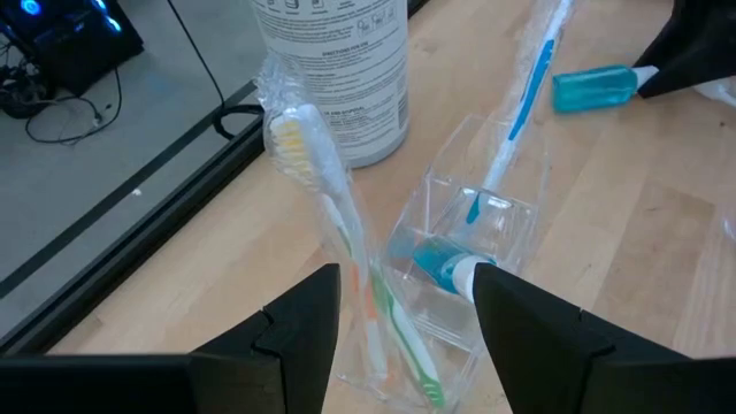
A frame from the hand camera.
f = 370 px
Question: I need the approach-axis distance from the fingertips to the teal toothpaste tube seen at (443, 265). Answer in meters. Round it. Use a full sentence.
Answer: In the pointing direction, the distance still to close between the jaws and the teal toothpaste tube seen at (443, 265) is 0.12 meters.

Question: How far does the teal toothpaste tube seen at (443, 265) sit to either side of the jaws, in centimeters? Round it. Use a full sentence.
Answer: To line the gripper up with the teal toothpaste tube seen at (443, 265), it needs to move 4 centimeters right.

